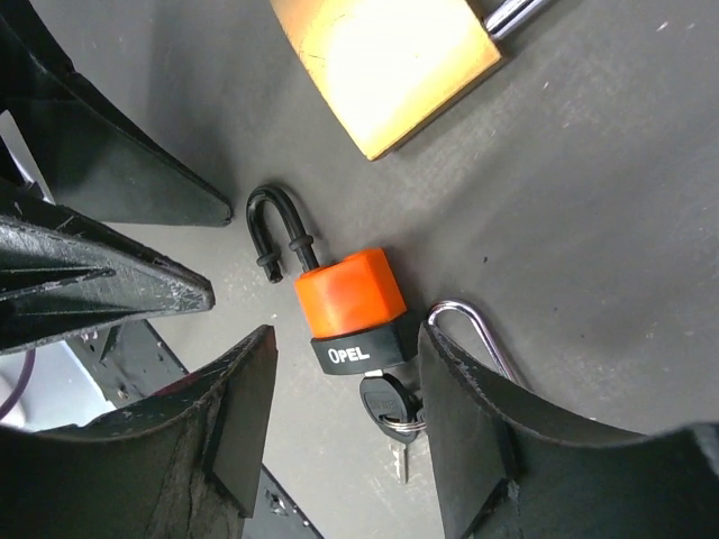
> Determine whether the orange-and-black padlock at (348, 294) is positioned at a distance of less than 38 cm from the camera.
yes
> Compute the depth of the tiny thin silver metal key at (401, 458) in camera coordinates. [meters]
0.204 m
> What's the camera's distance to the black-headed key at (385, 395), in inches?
6.8 in
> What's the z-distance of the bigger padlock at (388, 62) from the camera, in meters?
0.126 m
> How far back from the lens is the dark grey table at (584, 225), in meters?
0.129 m
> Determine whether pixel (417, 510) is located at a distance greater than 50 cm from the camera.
no
